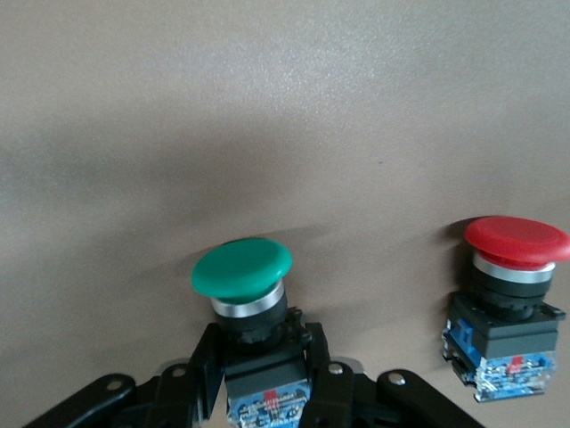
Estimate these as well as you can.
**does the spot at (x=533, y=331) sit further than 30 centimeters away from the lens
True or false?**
False

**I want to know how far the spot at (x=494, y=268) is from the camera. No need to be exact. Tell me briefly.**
Approximately 14 centimeters.

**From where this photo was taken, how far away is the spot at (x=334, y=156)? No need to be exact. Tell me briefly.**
The spot at (x=334, y=156) sits about 14 centimeters away.

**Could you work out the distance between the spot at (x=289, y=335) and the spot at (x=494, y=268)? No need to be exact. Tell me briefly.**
roughly 9 centimeters

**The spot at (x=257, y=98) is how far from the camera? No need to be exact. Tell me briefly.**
Approximately 13 centimeters.

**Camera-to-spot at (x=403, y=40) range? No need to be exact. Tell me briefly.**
13 centimeters or so.

